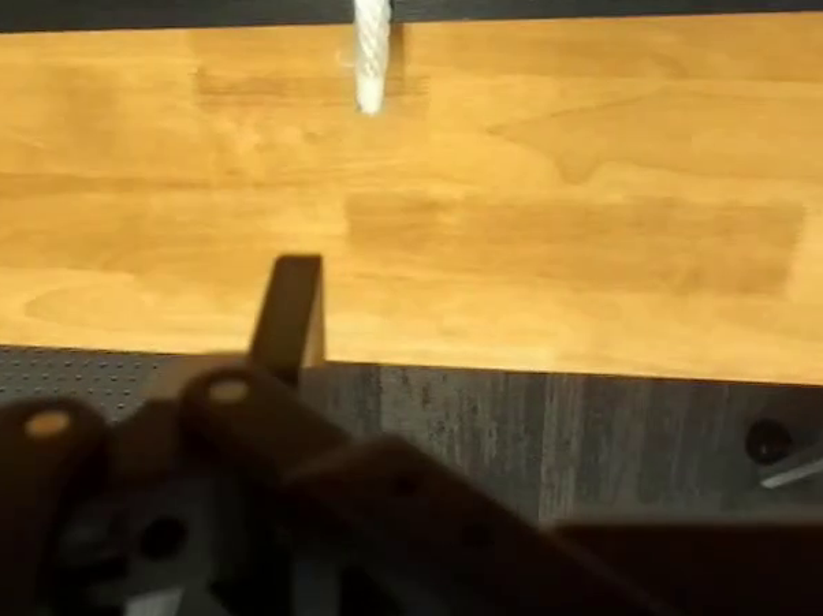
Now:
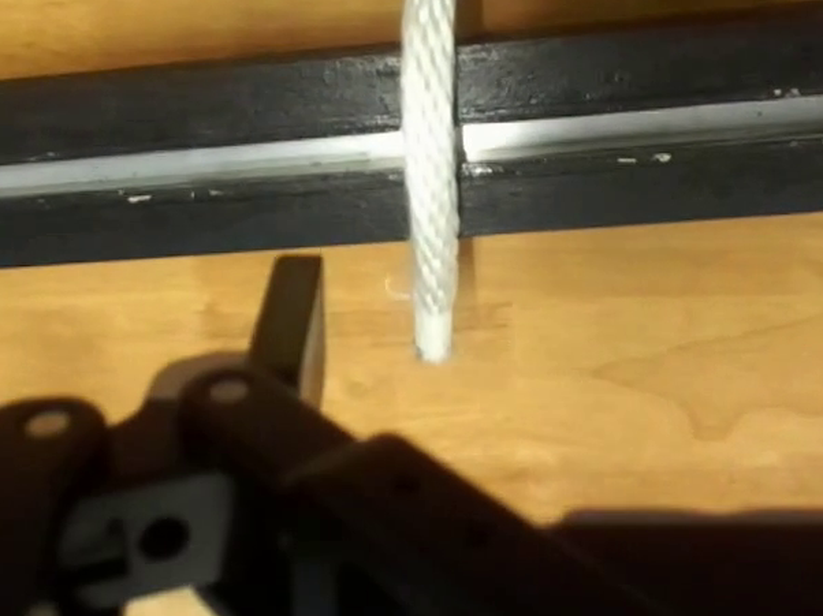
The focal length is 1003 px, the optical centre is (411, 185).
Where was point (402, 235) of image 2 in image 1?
[349, 20]
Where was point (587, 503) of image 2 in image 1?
[481, 229]
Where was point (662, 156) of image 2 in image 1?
out of view
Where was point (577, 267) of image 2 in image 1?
[481, 51]
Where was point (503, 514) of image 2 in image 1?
on the gripper
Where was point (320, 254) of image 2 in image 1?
[287, 33]
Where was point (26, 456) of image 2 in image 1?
on the gripper
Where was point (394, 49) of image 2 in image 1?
out of view
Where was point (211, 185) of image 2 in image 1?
out of view
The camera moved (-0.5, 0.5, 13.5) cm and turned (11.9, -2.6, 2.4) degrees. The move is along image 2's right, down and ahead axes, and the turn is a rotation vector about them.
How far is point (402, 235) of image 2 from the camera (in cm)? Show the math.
Same point in image 1: (349, 20)
Lens distortion: small
With the camera's turn undone = (349, 20) rotated by (-11.9, 2.6, -2.4) degrees = (393, 232)
Shift in x = 393 - 402 = -9 px, too small to triangulate
Depth by eye ~ 34.7 cm
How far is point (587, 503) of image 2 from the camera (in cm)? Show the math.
Same point in image 1: (481, 229)
Lens distortion: small
With the camera's turn undone = (481, 229) rotated by (-11.9, 2.6, -2.4) degrees = (536, 439)
Shift in y = 439 - 503 = -64 px
Pixels from centre = 439 - 185 = 254 px
Depth = (focal length * move down - pixels from centre * move ahead) / shift = (1003 * 0.5 - 254 * 13.5) / (-64) = (501.5 - 3429) / (-64) = -2927.5 / (-64) = 45.7 cm
